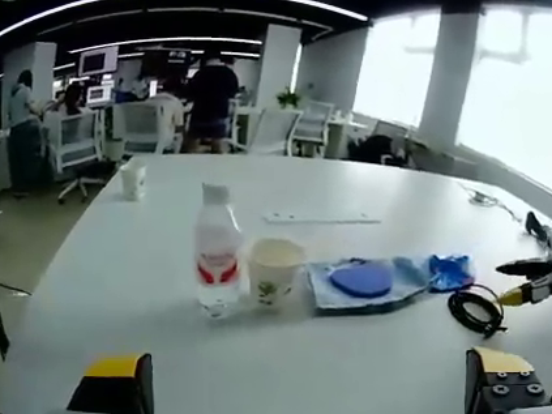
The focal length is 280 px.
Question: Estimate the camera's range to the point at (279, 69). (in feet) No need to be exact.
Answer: 17 ft.

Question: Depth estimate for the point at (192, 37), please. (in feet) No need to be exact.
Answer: 16 ft.

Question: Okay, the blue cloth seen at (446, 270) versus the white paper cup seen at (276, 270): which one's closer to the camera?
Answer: The white paper cup.

